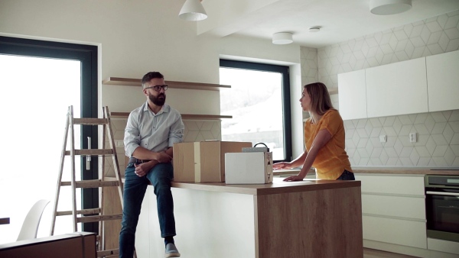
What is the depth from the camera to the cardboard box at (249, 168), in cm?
267.8
